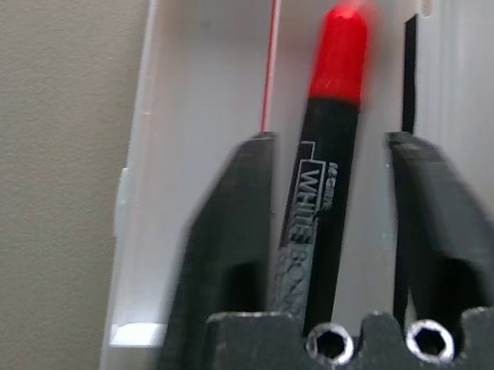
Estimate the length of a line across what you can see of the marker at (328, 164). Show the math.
True size: about 1.6 cm
Edges: (296, 160), (350, 168)
Size in pixels = sqrt((350 - 296)^2 + (168 - 160)^2) = 55 px
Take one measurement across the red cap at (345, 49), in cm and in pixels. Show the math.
True size: about 1.5 cm
Edges: (318, 46), (364, 52)
Size in pixels = sqrt((364 - 318)^2 + (52 - 46)^2) = 46 px
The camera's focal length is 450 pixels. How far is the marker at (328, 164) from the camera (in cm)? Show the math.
Distance from the camera = focal length * true size / size in pixels = 450 * 1.6 / 55 = 13.1 cm
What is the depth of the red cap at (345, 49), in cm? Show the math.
Distance from the camera = focal length * true size / size in pixels = 450 * 1.5 / 46 = 14.7 cm
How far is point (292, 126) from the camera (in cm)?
14.8
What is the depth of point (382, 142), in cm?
15.1
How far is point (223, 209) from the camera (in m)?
0.088
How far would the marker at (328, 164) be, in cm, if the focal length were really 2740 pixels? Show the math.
Distance from the camera = focal length * true size / size in pixels = 2740 * 1.6 / 55 = 79.7 cm
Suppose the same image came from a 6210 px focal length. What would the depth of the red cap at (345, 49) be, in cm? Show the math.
Distance from the camera = focal length * true size / size in pixels = 6210 * 1.5 / 46 = 202.5 cm
